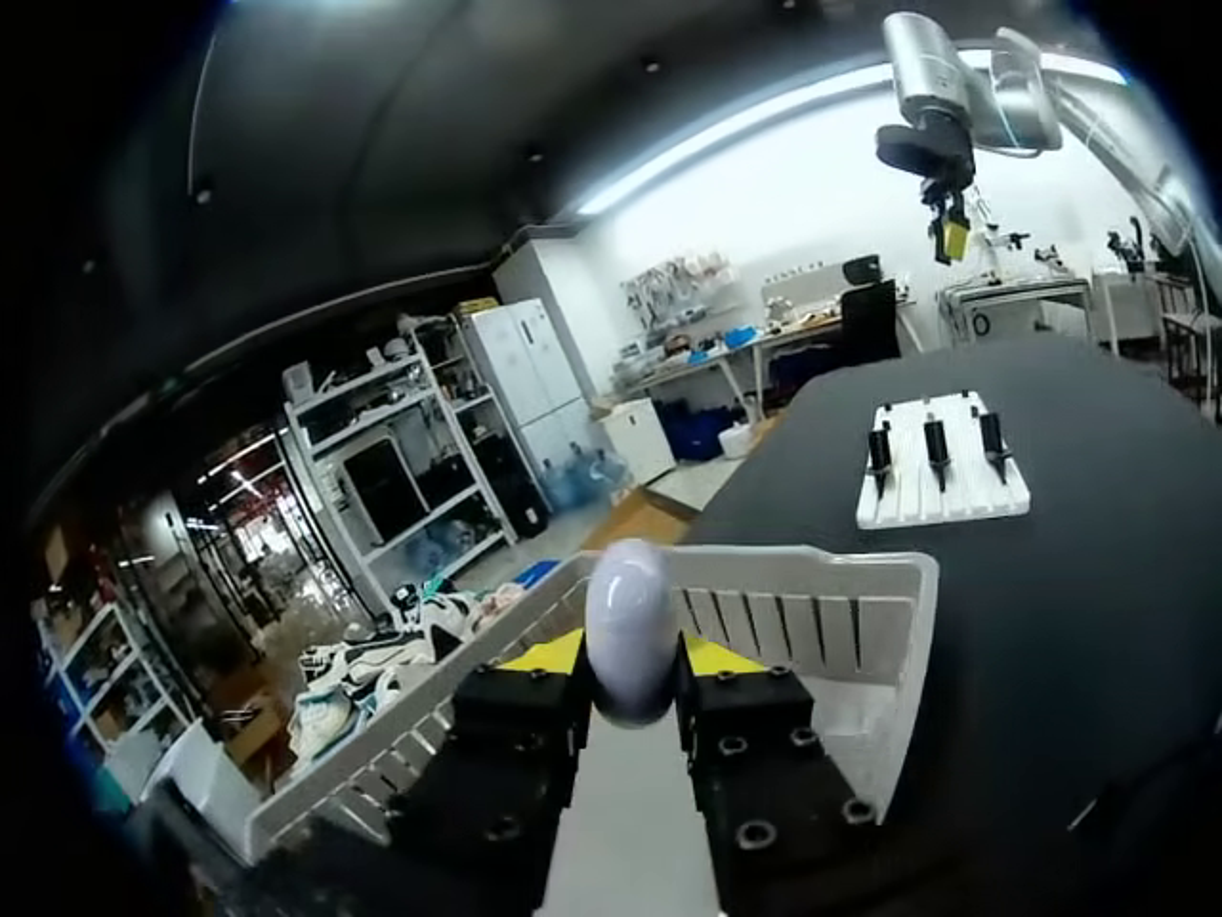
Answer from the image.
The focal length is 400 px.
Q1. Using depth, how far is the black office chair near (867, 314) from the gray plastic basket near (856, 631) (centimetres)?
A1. approx 223.7 cm

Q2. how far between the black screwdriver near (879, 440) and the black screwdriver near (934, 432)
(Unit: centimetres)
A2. The distance is about 6.1 cm.

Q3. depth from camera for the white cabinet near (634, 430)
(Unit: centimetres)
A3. Looks like 301.0 cm.

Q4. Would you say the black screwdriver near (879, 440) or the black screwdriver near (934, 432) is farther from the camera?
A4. My answer is the black screwdriver near (879, 440).

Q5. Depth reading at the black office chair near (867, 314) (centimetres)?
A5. Looks like 181.6 cm.

